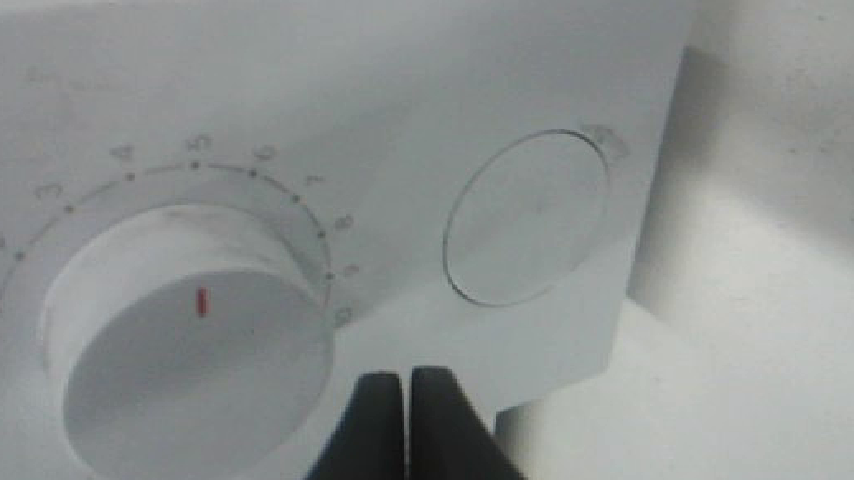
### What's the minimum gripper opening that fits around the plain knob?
3.3cm

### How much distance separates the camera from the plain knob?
10.4cm

